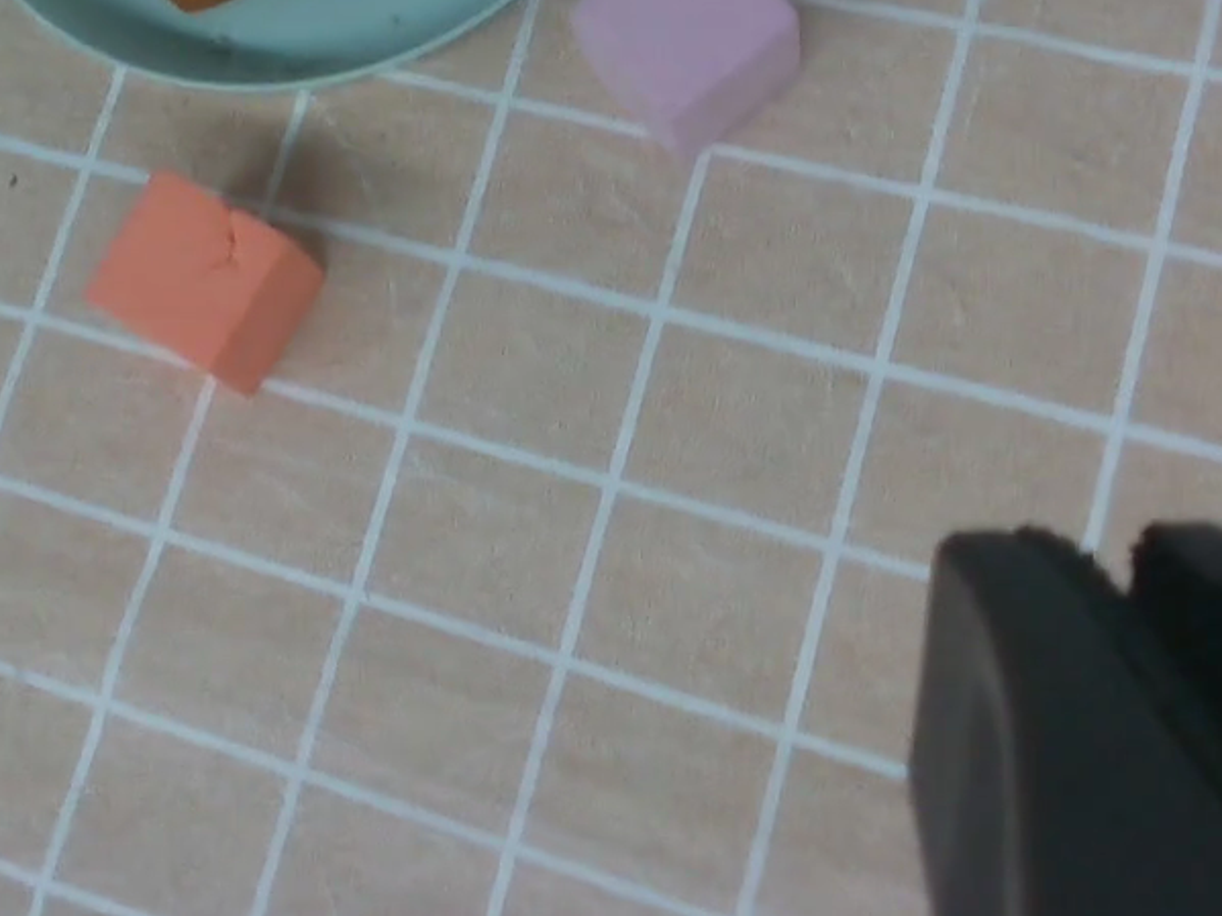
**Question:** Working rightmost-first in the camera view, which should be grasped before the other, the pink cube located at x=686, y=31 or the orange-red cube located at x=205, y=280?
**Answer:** the pink cube

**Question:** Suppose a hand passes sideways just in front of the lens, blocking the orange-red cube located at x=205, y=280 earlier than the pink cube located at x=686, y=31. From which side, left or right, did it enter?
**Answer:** left

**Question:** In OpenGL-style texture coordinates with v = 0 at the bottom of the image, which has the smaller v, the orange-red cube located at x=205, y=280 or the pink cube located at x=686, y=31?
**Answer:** the orange-red cube

